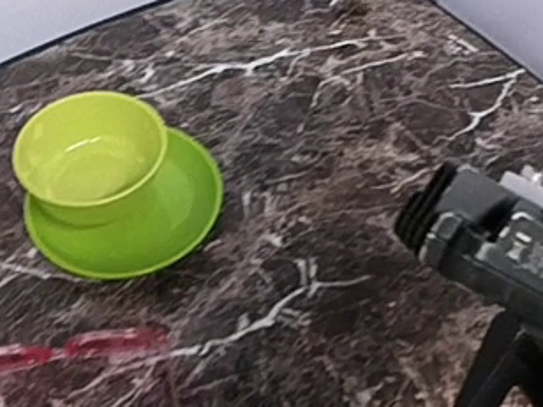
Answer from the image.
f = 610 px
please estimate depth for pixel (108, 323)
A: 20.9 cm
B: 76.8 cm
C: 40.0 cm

C

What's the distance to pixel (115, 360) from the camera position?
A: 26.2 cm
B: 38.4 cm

B

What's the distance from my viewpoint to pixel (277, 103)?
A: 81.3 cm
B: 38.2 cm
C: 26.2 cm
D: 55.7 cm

D

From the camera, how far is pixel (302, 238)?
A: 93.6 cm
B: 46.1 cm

B

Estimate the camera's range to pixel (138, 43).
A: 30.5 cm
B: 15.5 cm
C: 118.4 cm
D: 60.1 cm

D

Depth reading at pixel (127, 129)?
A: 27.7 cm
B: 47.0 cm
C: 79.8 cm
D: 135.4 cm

B

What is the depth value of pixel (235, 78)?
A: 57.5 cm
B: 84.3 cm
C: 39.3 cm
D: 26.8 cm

A

